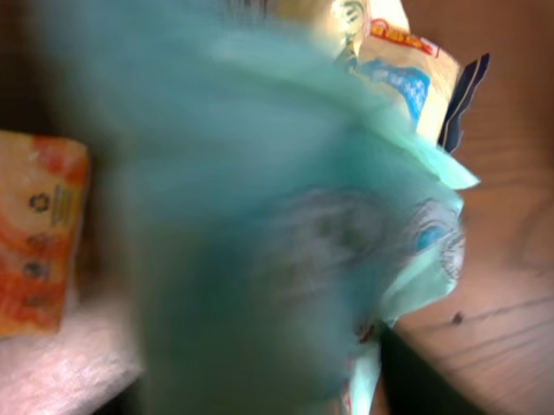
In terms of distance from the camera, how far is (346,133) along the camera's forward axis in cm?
15.1

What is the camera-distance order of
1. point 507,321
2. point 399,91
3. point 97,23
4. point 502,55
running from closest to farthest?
1. point 97,23
2. point 399,91
3. point 502,55
4. point 507,321

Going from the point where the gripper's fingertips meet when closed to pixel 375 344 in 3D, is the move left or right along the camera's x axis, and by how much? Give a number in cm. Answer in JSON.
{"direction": "right", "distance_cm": 1.9}

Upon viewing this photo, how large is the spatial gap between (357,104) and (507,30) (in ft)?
0.414

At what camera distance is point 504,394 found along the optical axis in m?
0.237

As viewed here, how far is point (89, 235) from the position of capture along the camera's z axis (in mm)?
130

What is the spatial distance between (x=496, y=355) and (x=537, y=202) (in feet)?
0.331

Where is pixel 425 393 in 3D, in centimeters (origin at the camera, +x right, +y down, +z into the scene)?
(2.4, 3.0, 6.0)

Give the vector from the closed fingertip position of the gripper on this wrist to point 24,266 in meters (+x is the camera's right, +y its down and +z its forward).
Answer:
(-0.070, -0.018, 0.007)

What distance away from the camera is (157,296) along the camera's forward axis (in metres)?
0.138

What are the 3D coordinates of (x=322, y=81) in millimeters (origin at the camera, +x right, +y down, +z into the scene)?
(18, -50, 149)

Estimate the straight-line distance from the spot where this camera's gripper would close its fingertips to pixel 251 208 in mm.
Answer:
59

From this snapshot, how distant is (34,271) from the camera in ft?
0.338

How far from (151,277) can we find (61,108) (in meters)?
0.064

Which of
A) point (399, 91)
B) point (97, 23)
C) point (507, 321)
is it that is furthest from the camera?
point (507, 321)

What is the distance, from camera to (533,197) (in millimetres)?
231

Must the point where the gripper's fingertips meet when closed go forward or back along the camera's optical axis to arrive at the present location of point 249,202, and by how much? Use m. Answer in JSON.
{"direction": "forward", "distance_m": 0.048}

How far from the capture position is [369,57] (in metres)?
0.153

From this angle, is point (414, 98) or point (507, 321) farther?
point (507, 321)

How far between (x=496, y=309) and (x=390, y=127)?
15.0 cm

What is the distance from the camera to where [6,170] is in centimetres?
9.9

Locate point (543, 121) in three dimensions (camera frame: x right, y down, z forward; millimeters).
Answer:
(167, -54, 228)

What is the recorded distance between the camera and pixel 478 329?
220 mm

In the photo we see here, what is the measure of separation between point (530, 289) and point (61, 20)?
11.26 inches

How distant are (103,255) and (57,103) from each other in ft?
0.172

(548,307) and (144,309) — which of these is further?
(548,307)

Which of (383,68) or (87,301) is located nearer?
(87,301)
